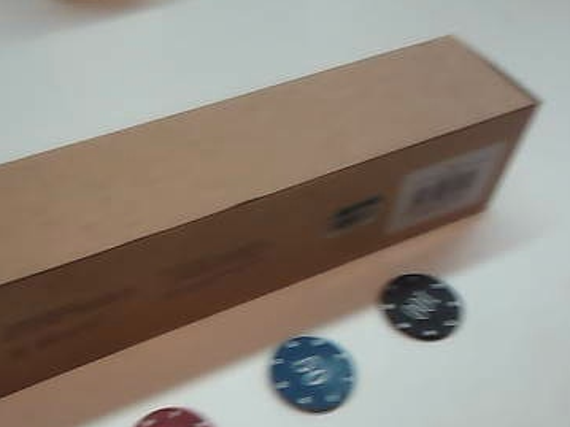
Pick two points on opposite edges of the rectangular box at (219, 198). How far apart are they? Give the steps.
Actual span ≈ 9.1 cm
Edges: (195, 110), (248, 300)
Span in the image = sqrt((248 - 195)^2 + (300 - 110)^2) = 197 px
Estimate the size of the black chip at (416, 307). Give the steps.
Actual span ≈ 4.0 cm
Edges: (380, 307), (461, 307)
Span in the image = 461 - 380 = 81 px
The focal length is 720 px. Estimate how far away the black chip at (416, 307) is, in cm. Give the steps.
Distance from the camera = focal length * actual span / span in the image = 720 * 4.0 / 81 = 35.6 cm
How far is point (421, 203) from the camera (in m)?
0.357
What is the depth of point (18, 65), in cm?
45.0
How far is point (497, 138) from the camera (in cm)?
34.6
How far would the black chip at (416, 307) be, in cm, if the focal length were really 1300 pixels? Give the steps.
Distance from the camera = focal length * actual span / span in the image = 1300 * 4.0 / 81 = 64.2 cm
